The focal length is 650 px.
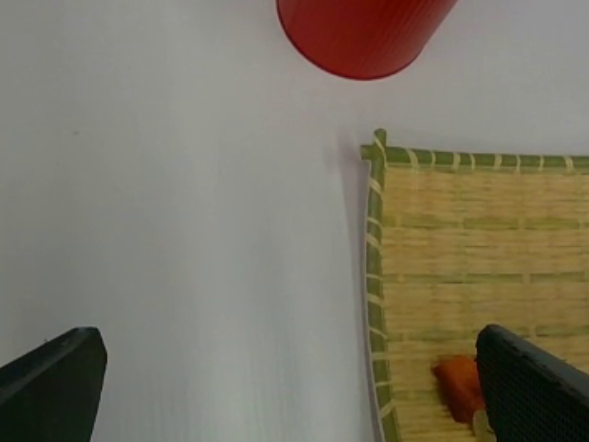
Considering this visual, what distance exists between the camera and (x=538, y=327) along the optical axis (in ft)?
1.29

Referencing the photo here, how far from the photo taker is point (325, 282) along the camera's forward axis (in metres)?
0.38

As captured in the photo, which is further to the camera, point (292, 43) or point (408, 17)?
point (292, 43)

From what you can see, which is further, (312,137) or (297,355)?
(312,137)

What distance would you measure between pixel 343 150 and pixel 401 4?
0.10 m

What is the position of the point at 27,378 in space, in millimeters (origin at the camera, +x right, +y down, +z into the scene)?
(-46, 27, 108)

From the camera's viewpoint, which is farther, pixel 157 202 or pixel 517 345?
pixel 157 202

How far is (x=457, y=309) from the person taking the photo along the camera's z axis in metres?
0.39

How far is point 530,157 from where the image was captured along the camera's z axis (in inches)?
16.53

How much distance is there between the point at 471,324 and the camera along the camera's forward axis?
38.5 cm

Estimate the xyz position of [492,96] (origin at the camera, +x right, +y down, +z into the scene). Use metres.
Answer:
(0.132, -0.083, 0.438)

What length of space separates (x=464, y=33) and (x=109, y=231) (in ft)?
0.89

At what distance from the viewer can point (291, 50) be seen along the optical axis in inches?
16.48

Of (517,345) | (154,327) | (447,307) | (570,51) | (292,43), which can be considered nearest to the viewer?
(517,345)

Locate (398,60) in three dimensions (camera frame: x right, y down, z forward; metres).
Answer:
(0.064, -0.100, 0.409)

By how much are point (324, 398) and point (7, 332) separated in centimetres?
17.7

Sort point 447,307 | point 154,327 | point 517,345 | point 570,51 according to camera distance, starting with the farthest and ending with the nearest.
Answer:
point 570,51 > point 447,307 > point 154,327 > point 517,345

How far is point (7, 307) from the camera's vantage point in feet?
1.12

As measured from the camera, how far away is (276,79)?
0.41 meters

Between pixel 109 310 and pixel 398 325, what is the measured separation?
16.4 cm

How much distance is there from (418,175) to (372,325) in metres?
0.10

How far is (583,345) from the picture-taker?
15.60 inches

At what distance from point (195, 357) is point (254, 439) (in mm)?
56
